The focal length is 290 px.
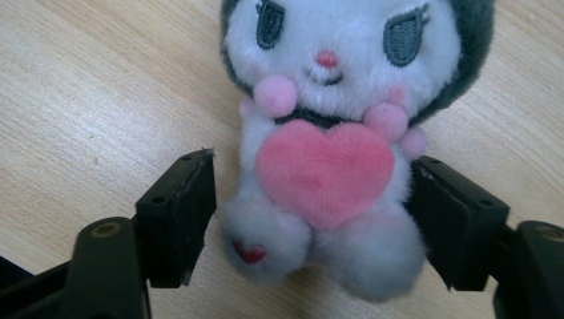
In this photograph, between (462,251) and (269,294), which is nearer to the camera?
(462,251)

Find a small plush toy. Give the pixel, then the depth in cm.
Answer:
[326,133], 6.6 cm

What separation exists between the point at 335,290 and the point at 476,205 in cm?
7.3

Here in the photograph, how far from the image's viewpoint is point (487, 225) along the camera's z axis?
0.064 metres

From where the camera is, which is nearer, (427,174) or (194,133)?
(427,174)

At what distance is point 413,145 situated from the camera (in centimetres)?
7.3

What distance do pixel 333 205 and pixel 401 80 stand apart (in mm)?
32

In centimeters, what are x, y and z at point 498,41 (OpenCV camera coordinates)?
(8.5, -4.6, 11.2)

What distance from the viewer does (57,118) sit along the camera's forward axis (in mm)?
110

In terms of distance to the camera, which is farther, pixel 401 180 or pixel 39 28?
pixel 39 28

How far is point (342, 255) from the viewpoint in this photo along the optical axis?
0.063 meters

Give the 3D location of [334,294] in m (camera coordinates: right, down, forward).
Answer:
(0.022, 0.055, 0.119)

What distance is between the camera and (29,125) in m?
0.110

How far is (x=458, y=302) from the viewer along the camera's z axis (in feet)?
0.394

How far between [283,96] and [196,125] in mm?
56

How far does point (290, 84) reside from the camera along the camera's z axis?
6.8cm

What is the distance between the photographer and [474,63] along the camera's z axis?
2.72 inches

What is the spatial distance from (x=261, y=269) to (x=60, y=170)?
94mm
